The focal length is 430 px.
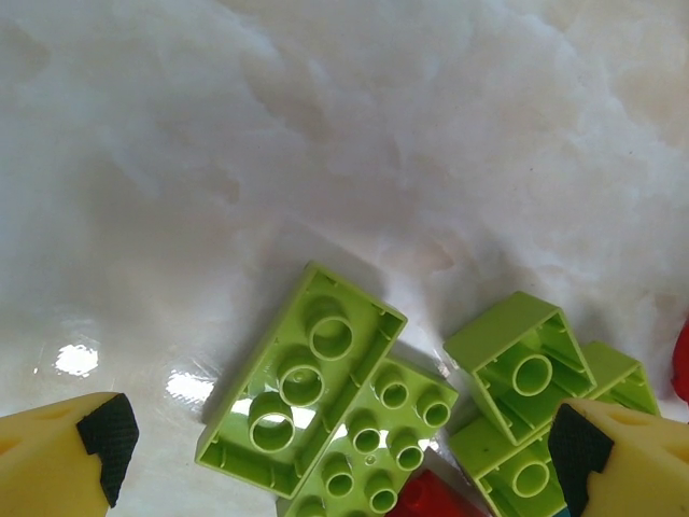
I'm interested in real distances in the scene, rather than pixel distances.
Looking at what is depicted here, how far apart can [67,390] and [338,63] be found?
0.118m

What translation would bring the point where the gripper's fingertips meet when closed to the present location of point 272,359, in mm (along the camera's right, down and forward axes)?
(-19, -7, 25)

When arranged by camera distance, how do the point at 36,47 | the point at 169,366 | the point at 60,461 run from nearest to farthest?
the point at 60,461 < the point at 36,47 < the point at 169,366

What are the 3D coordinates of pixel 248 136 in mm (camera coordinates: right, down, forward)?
(-24, -34, 114)

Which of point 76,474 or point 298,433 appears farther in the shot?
point 298,433

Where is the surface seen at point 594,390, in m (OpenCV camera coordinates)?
(0.079, 0.039, 0.129)

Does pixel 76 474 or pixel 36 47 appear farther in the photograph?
pixel 36 47

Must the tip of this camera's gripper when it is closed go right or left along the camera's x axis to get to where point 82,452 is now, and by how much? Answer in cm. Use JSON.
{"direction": "left", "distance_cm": 4.8}

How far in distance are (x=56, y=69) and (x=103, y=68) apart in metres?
0.011

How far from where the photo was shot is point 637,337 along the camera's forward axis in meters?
0.158

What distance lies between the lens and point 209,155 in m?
0.113

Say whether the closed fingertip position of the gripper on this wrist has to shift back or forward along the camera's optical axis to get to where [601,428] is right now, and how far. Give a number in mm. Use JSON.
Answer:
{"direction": "back", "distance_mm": 17}

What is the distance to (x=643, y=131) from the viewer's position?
14.0 cm

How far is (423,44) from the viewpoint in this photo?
119 millimetres

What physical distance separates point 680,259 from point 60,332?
207 millimetres

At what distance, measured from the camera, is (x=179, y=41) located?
0.348 feet

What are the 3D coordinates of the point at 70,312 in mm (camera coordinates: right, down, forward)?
(-72, 14, 113)

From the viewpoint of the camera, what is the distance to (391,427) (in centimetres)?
13.1

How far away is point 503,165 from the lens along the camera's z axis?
5.19 inches

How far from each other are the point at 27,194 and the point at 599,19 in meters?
0.170

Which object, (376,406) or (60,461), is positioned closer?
(60,461)

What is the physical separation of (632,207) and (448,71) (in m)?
0.083

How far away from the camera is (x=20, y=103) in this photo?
3.99 inches

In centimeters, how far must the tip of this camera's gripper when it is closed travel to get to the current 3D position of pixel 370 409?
3.6

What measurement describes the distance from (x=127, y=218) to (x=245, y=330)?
0.147 feet

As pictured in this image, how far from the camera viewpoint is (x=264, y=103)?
0.113 meters

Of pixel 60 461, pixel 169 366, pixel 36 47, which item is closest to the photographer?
pixel 60 461
